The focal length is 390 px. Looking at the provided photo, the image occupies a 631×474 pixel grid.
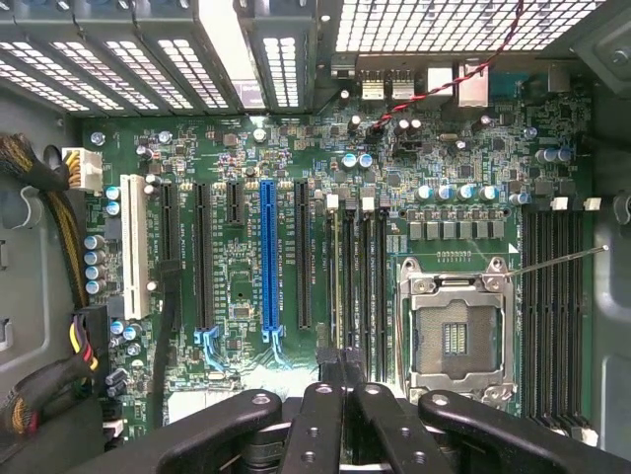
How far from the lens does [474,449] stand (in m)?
0.093

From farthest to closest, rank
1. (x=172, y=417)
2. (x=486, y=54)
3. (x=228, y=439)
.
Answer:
(x=172, y=417) → (x=486, y=54) → (x=228, y=439)

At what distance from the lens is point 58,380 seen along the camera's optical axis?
7.19 inches

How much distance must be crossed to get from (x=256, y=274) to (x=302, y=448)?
0.173 metres

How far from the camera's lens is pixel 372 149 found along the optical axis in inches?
9.66

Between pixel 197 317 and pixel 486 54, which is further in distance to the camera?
pixel 197 317

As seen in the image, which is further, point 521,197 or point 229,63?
point 521,197

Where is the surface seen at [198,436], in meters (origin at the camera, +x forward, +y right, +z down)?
(0.084, -0.025, 0.042)

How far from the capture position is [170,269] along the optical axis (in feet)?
0.731

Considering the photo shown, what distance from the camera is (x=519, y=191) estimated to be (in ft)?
0.810

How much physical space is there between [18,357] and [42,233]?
0.067 meters

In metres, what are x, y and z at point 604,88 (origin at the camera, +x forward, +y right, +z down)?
(0.237, 0.179, -0.095)

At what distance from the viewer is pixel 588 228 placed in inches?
9.81

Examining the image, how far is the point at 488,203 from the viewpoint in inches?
9.74

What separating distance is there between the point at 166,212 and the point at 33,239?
0.070m

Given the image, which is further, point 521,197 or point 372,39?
point 521,197

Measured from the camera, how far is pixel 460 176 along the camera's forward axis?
0.247 metres

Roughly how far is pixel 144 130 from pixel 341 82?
0.126m

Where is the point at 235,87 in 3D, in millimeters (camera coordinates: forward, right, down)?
(202, -42, -81)

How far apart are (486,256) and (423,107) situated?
102 mm

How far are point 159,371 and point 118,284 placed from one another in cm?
6.0

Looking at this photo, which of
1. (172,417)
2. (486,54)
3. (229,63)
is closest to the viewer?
(229,63)

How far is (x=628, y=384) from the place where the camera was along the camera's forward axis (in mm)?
228
